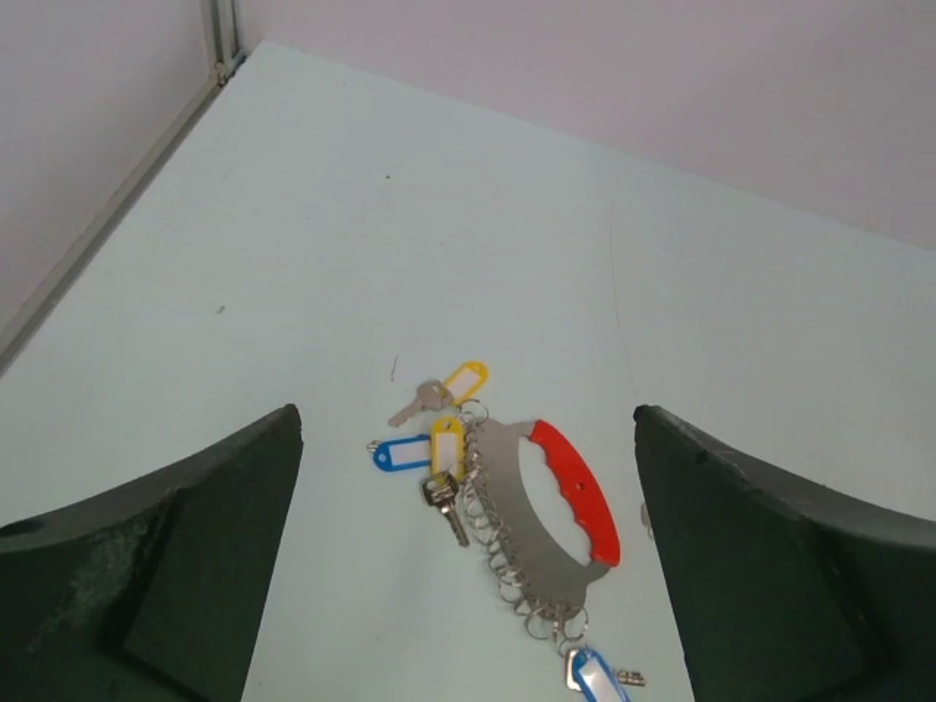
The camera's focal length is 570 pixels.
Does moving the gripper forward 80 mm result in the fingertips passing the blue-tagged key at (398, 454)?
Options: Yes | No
No
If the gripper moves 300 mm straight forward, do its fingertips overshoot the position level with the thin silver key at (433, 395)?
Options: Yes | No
Yes
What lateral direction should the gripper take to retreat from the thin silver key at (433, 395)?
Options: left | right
right
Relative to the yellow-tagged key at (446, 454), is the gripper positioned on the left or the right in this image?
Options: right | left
right
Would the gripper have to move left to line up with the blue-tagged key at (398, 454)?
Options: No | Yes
Yes
